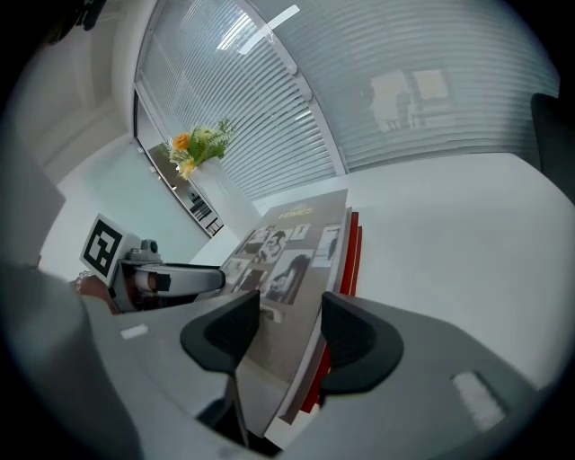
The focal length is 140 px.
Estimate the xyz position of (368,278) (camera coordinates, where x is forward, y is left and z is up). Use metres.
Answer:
(0.161, -0.106, -0.072)

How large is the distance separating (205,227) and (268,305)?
232.3 cm

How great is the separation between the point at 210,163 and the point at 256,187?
1.489 ft

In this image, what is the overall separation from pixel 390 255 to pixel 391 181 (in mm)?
222

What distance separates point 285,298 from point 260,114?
23.09 inches

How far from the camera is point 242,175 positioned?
2.246ft

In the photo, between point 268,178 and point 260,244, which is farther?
point 268,178

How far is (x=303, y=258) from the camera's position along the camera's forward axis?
0.118 meters

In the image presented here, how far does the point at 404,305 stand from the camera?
11.3cm

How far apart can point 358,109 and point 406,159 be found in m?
0.212

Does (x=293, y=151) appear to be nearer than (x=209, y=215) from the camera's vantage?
Yes

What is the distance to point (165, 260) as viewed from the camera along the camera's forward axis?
55.75 inches

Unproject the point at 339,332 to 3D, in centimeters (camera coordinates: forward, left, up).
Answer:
(6.4, -2.8, -6.2)

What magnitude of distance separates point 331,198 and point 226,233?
508 millimetres

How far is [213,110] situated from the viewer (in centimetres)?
47.1

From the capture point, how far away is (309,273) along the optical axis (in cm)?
10.6

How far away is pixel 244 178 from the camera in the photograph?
0.690 meters

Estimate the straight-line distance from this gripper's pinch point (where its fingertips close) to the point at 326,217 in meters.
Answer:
0.083

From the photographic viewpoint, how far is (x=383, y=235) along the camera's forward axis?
0.199 meters

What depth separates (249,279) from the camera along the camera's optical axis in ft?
0.469

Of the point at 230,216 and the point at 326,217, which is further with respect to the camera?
the point at 230,216

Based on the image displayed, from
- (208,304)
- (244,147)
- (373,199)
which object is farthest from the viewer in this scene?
(244,147)

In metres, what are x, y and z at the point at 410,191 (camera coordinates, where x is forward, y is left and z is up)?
(0.231, -0.258, 0.073)

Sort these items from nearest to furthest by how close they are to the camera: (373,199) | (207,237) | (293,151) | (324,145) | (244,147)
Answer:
(373,199), (324,145), (293,151), (244,147), (207,237)

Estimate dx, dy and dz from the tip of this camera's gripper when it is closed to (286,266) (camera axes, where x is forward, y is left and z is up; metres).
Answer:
(0.013, -0.003, 0.016)

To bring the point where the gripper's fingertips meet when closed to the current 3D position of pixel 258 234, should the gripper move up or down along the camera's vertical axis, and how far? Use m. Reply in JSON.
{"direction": "up", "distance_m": 0.042}

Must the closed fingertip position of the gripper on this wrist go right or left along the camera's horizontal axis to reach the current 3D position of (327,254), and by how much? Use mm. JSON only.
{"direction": "right", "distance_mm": 39}
